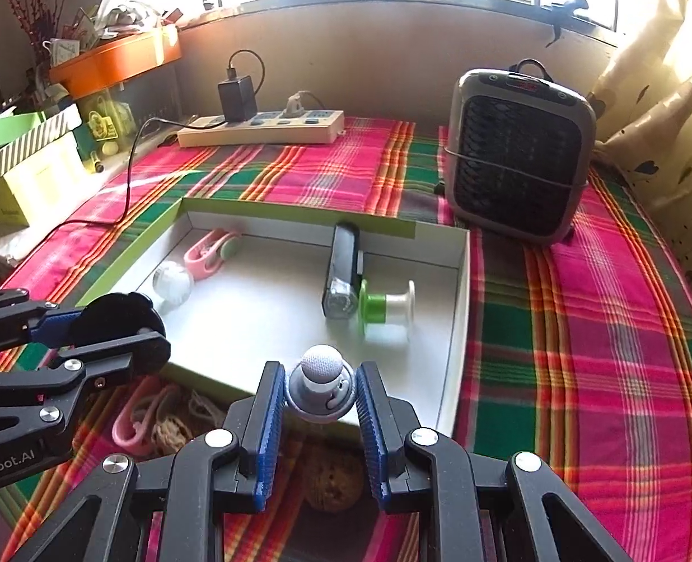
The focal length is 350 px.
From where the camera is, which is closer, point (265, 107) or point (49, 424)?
point (49, 424)

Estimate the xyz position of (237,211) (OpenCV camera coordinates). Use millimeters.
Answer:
(-88, -57, 267)

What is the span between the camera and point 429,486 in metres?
0.066

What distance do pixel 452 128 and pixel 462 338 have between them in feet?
0.560

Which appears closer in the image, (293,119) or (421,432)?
(421,432)

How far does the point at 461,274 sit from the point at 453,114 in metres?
0.128

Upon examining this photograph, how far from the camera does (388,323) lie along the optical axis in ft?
0.633

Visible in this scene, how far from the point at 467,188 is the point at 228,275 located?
0.198m

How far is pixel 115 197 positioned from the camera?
0.364 m

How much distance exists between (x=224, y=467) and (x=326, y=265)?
0.624 feet

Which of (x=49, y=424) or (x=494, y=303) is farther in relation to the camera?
(x=494, y=303)

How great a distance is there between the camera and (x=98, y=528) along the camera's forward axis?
0.130ft

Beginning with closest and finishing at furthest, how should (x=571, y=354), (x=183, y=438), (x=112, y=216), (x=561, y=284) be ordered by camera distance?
(x=183, y=438)
(x=571, y=354)
(x=561, y=284)
(x=112, y=216)

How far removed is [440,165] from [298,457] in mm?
338

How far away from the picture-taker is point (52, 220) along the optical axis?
14.13 inches

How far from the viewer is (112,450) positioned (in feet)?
0.489

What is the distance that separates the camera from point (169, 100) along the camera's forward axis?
0.558 metres

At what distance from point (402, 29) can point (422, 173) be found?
10.84 inches

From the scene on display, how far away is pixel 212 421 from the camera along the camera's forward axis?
15.9cm

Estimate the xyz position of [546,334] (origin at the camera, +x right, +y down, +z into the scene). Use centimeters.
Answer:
(13.5, 3.5, 20.0)

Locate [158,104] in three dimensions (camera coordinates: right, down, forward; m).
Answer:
(-0.358, -0.349, 0.538)

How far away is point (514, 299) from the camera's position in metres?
0.223

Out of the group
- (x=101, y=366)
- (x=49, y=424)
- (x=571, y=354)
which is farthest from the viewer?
(x=571, y=354)
